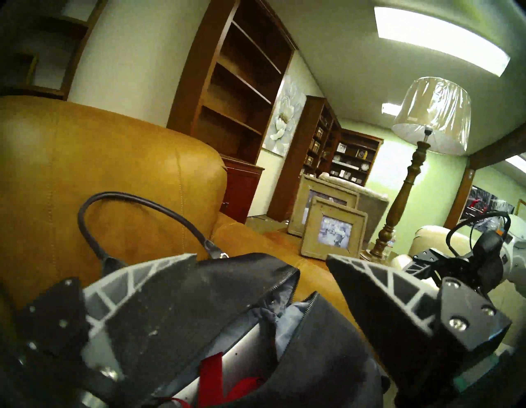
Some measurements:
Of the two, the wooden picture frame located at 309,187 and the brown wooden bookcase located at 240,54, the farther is the brown wooden bookcase.
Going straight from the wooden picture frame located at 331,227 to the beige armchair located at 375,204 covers 120.9 cm.
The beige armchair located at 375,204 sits 180.9 cm from the camera.
